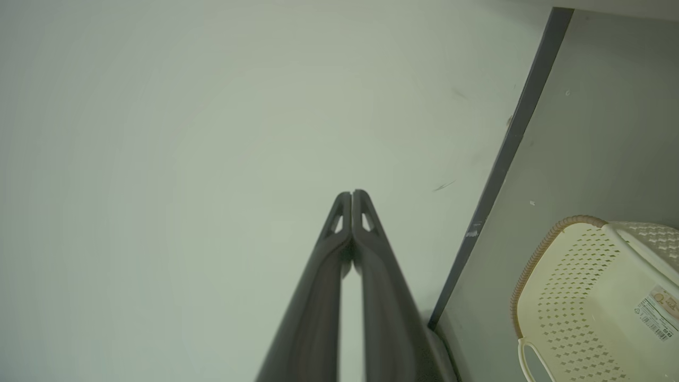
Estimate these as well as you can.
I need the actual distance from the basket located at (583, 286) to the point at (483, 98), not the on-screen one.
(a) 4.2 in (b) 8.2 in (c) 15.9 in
c
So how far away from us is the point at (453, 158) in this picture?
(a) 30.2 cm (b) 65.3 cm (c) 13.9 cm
b
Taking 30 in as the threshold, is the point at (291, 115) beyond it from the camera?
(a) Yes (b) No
b
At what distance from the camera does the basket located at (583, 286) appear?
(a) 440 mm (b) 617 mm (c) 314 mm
a
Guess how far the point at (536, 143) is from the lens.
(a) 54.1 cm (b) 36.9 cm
a
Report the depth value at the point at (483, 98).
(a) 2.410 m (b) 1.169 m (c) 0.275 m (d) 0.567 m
d
